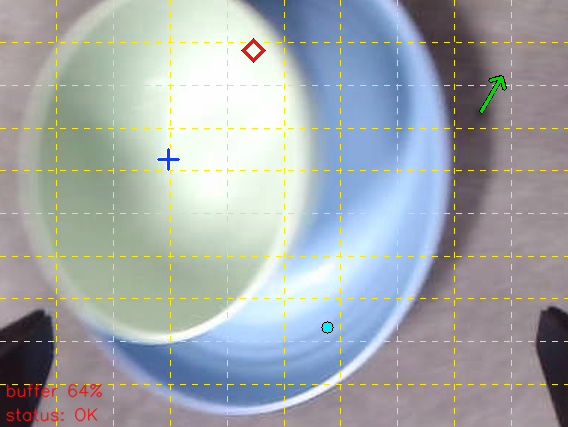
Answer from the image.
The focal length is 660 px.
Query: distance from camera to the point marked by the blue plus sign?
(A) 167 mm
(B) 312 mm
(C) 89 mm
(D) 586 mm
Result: (B)
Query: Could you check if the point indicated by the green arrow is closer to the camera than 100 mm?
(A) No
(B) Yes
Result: (A)
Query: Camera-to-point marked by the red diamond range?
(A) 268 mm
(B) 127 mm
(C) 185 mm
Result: (A)
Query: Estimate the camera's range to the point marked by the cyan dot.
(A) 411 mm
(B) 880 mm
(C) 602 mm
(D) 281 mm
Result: (D)
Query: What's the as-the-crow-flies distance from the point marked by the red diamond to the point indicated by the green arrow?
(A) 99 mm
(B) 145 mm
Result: (A)
